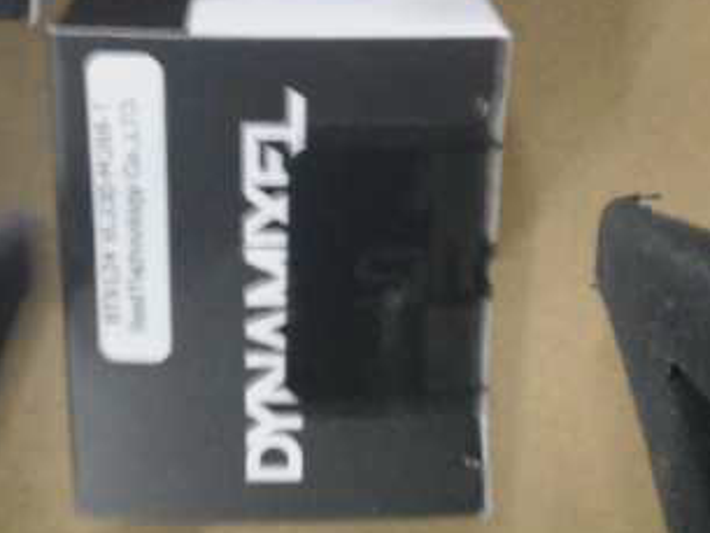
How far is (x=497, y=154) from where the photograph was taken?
0.527 feet

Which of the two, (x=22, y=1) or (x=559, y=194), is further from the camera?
(x=559, y=194)

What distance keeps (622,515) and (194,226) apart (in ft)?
0.356

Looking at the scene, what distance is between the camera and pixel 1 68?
0.688ft

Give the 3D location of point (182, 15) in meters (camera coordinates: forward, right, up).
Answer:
(0.161, -0.018, 0.027)

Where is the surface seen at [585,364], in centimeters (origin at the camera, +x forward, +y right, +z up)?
(23.2, 3.5, -1.5)

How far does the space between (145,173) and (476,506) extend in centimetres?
5.5

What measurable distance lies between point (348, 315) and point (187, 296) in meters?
0.018

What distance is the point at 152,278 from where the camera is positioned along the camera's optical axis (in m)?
0.163

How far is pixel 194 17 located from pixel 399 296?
1.47 inches

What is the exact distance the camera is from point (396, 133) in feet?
0.520

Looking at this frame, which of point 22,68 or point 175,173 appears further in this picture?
point 22,68

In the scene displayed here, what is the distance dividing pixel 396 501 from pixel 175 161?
1.89 inches

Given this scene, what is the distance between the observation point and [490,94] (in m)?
0.158

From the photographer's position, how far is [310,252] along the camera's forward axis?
0.535ft

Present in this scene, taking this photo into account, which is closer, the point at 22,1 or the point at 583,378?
the point at 22,1

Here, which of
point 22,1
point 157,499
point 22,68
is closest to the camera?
point 22,1

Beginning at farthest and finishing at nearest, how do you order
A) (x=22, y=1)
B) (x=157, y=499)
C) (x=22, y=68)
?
(x=22, y=68)
(x=157, y=499)
(x=22, y=1)

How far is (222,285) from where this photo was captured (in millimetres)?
164

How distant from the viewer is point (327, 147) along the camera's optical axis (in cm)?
15.9

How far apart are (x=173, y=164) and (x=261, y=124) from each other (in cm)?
1.0

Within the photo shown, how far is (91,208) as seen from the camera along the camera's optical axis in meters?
0.160

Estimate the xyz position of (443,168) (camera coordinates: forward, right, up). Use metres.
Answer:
(0.160, 0.009, 0.010)
